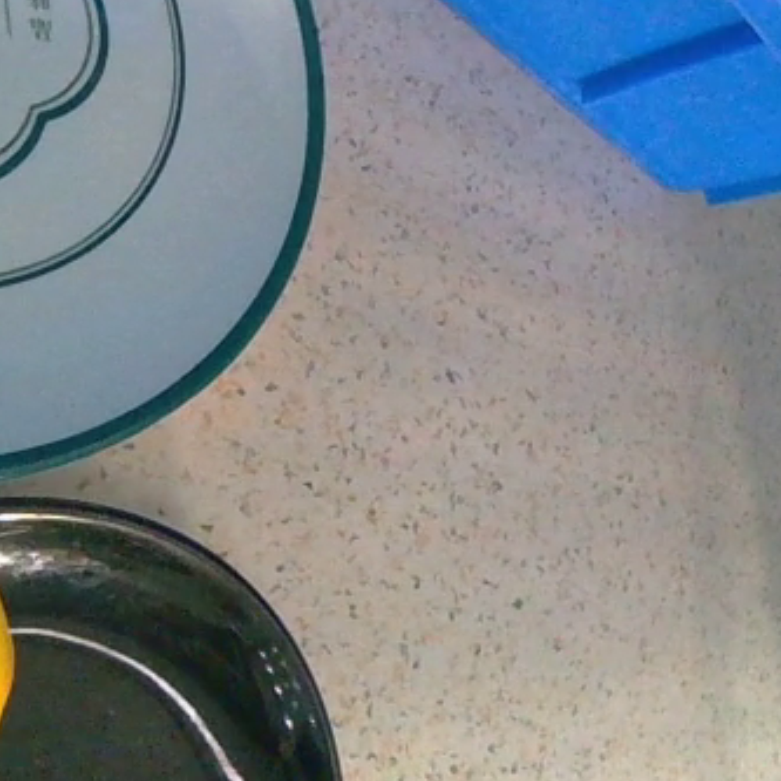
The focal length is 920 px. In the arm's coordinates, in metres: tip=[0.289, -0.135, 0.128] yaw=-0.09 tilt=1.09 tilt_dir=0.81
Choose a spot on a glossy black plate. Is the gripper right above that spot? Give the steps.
Glossy black plate: pixel (165, 732)
Going straight down, the gripper lands at: (8, 603)
Offset right in the picture ≈ 0.038 m
Offset up in the picture ≈ -0.026 m
Picture right, in the arm's axes = (cos(yaw), sin(yaw)) = (cos(-0.09), sin(-0.09)) = (0.996, -0.090)
Picture up, in the arm's axes = (-sin(yaw), cos(yaw)) = (0.090, 0.996)
Move = offset right × picture right + offset up × picture up = 0.038 × (0.996, -0.090) + (-0.026) × (0.090, 0.996) = (0.036, -0.029) m
Target = tip + move = (0.289, -0.135) + (0.036, -0.029) = (0.325, -0.164) m
Length of the move = √(0.036² + (-0.029)²) = 0.046 m
Lined up (within 0.02 m)? 0.046 ≥ 0.02, so no
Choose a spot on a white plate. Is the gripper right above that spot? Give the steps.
White plate: pixel (8, 85)
Going straight down, the gripper lands at: (8, 603)
Offset right in the picture ≈ -0.009 m
Offset up in the picture ≈ 0.101 m
Picture right, in the arm's axes = (cos(yaw), sin(yaw)) = (cos(-0.09), sin(-0.09)) = (0.996, -0.090)
Picture up, in the arm's axes = (-sin(yaw), cos(yaw)) = (0.090, 0.996)
Move = offset right × picture right + offset up × picture up = -0.009 × (0.996, -0.090) + 0.101 × (0.090, 0.996) = (0.000, 0.101) m
Target = tip + move = (0.289, -0.135) + (0.000, 0.101) = (0.289, -0.034) m
Length of the move = √(0.000² + 0.101²) = 0.101 m
Lined up (within 0.02 m)? 0.101 ≥ 0.02, so no
